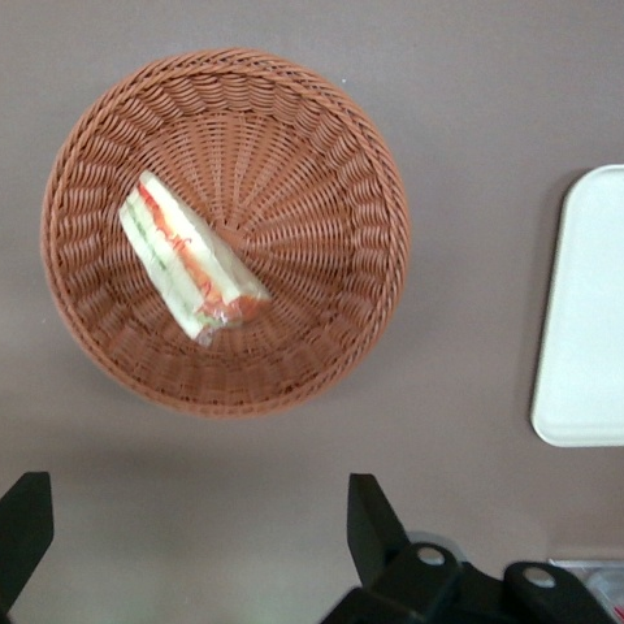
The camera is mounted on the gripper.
> A slot cut to match the width of the sandwich is used for the reddish-brown woven basket at [343, 169]. Is the slot too wide or too narrow for it?
too narrow
> At the same distance, could all of the reddish-brown woven basket at [343, 169] be captured in a frame sized to just contain the sandwich?
no
